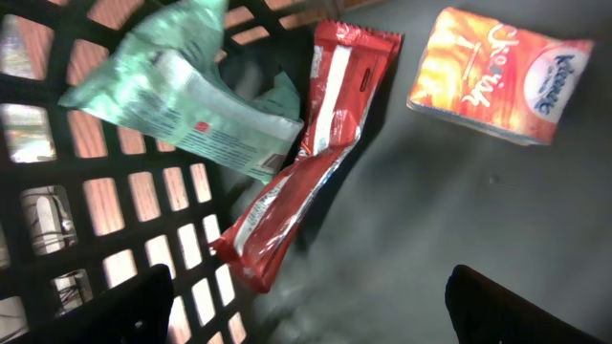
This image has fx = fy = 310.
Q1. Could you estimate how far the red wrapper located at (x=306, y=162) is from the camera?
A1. 184 millimeters

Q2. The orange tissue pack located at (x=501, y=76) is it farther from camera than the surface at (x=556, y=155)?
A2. no

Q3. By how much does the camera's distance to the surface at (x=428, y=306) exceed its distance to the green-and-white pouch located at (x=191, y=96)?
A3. 72 millimeters

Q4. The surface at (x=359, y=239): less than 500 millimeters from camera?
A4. yes

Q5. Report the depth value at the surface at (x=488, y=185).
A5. 189 millimeters

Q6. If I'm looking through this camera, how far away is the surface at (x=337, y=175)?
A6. 210 millimeters

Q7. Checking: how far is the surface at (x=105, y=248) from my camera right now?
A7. 138 millimeters

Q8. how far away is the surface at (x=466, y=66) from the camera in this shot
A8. 158 millimeters

